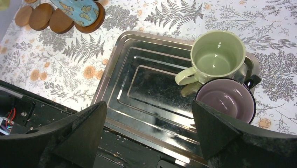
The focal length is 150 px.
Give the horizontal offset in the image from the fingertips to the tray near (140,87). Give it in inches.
0.9 in left.

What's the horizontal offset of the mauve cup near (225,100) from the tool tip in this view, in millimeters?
Roughly 157 mm right.

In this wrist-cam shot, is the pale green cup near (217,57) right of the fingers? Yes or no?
Yes

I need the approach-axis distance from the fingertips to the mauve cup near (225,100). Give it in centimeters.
Roughly 9.5 cm.

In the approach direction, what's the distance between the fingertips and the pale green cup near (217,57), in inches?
About 7.1 in, forward only.

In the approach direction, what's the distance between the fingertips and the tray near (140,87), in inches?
Around 6.2 in to go.

